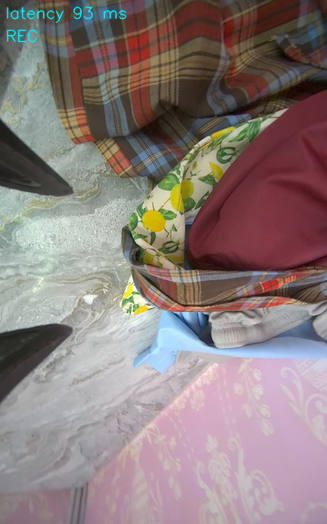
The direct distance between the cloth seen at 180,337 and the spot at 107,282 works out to 138 millimeters.
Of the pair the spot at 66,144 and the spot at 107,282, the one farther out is the spot at 107,282.
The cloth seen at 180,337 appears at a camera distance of 291 millimeters.
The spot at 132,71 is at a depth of 157 millimeters.
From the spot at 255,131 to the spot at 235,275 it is 136 millimeters.
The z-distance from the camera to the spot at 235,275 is 156 millimeters.
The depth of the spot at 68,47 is 159 millimeters.
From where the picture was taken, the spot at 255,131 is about 171 millimeters away.
